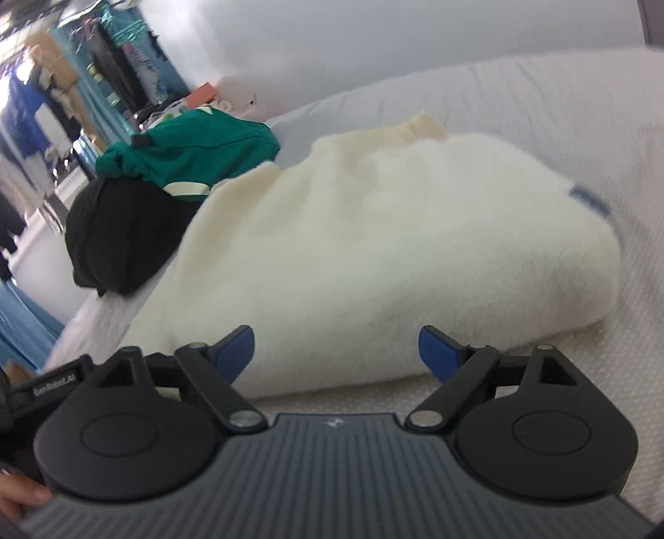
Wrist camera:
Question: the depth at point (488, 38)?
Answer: 105.4 centimeters

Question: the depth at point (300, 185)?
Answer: 36.0 centimeters

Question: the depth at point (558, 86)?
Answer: 34.4 centimeters

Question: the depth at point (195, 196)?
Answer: 51.2 centimeters

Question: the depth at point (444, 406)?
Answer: 6.1 centimeters

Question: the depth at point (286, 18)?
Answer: 133.0 centimeters

